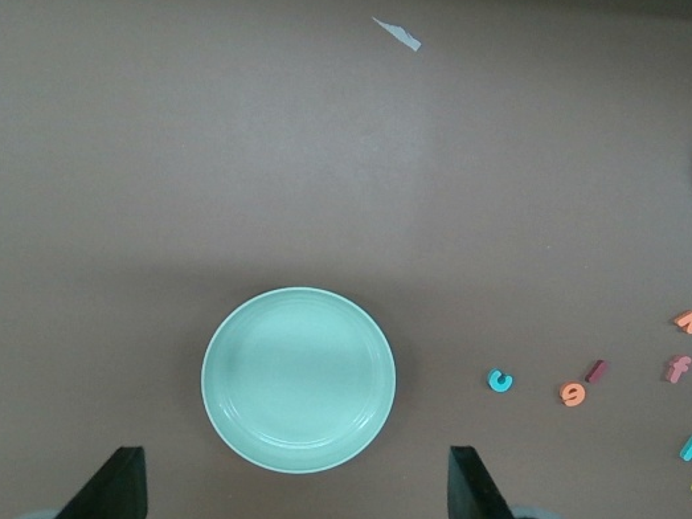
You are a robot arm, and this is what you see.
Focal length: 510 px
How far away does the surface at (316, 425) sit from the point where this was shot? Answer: about 54.5 cm
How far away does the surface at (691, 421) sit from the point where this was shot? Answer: about 58.4 cm
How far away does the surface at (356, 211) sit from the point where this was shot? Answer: about 52.8 cm
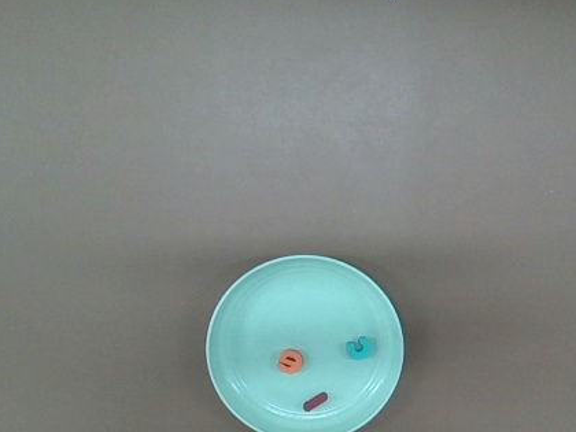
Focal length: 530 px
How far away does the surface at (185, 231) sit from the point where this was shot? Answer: about 54.8 cm
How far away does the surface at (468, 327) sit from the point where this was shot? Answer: about 53.4 cm
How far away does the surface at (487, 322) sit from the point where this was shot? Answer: about 53.2 cm
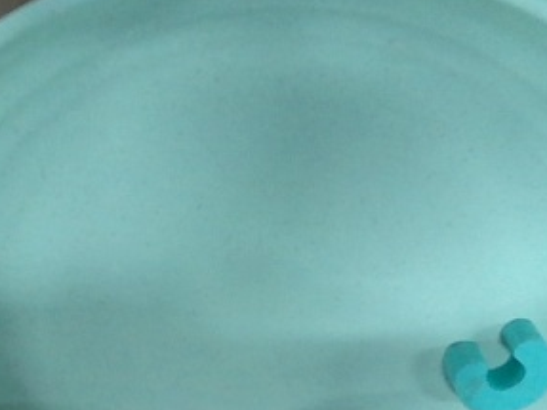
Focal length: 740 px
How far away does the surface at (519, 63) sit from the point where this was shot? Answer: about 14.0 cm
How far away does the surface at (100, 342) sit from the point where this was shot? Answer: about 17.4 cm
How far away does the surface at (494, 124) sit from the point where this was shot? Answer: about 15.1 cm
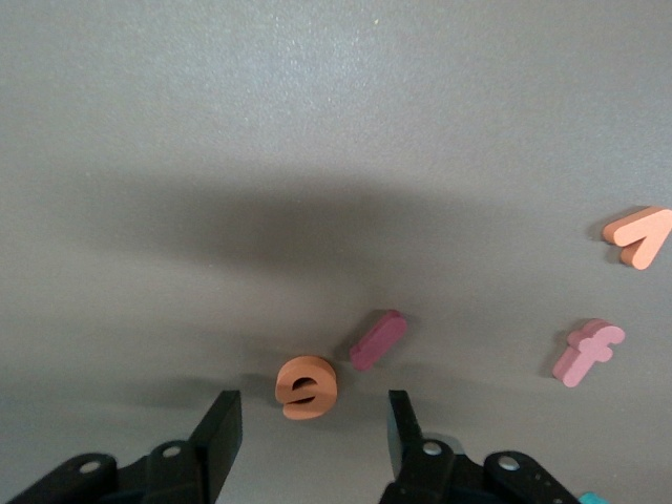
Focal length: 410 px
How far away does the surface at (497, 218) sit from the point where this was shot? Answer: about 15.9 cm
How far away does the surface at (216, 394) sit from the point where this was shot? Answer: about 17.0 cm
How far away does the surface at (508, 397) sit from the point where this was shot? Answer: about 18.2 cm
